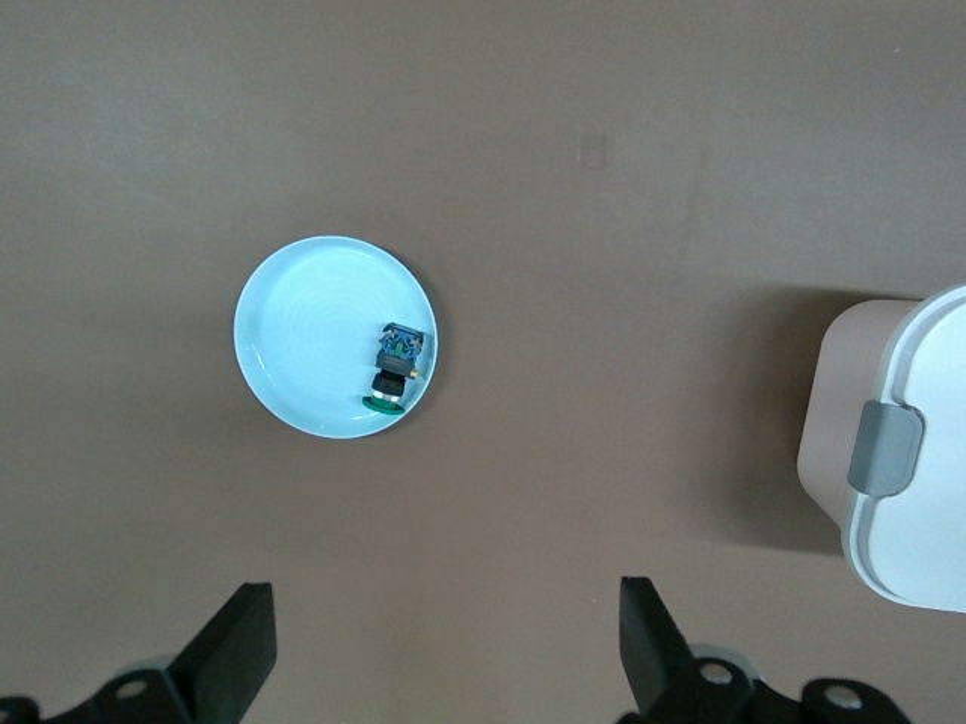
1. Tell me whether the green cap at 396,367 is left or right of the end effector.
left
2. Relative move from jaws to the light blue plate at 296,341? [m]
0.166 to the left, 0.054 up, 0.378 forward
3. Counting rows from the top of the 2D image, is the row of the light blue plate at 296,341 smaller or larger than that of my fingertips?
smaller
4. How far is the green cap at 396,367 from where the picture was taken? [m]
0.511
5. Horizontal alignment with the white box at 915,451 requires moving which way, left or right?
right
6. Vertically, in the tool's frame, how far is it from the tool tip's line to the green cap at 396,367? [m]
0.033 up
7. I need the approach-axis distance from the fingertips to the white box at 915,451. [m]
0.224
